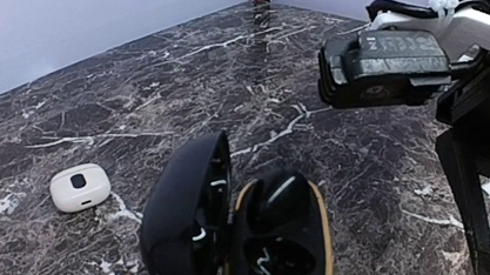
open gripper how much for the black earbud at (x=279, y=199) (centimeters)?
around 1.6 cm
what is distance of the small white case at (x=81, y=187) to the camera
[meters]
around 0.303 m
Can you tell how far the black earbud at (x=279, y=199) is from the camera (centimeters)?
around 9.2 cm
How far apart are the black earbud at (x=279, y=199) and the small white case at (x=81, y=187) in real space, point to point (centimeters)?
around 27.0 cm
